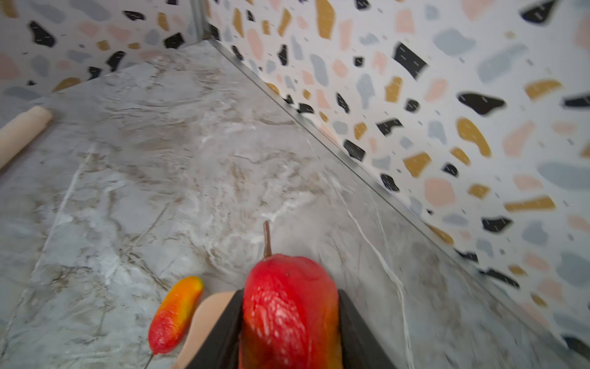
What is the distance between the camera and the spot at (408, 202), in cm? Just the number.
44.1
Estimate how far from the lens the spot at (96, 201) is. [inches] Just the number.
12.8
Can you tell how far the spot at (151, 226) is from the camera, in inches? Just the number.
12.7
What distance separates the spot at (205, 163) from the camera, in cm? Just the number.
39.0
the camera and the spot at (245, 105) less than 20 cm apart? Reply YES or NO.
NO
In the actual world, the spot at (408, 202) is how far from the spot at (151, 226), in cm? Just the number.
48.5
